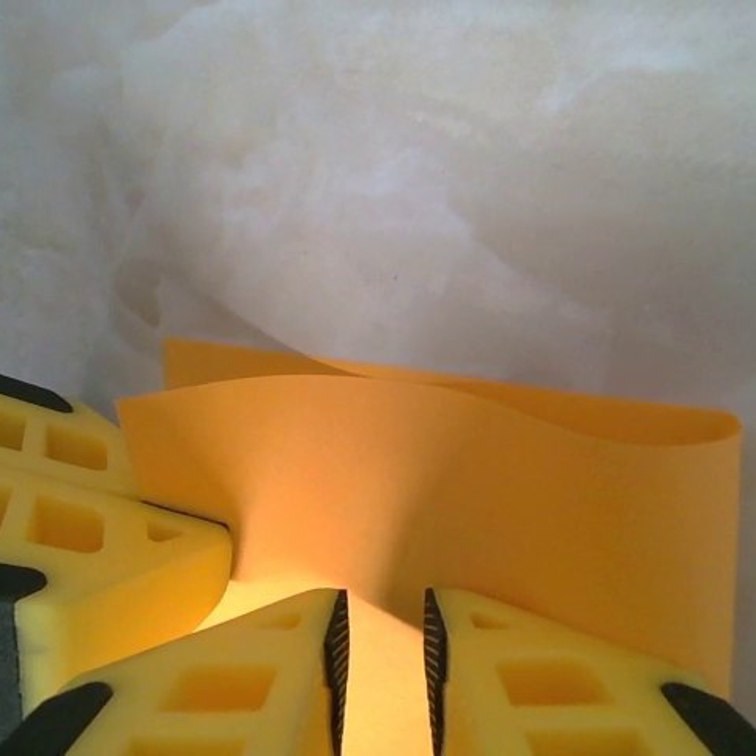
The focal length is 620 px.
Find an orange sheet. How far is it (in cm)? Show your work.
Location: (381, 481)
Edges: (136, 474), (734, 554)
Span in the image = sqrt((734 - 136)^2 + (554 - 474)^2) = 603 px
Real span: about 9.1 cm
Distance from the camera = focal length * real span / span in the image = 620 * 9.1 / 603 = 9.4 cm
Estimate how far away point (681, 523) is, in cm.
7.4
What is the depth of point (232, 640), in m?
0.07
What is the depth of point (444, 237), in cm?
8.6
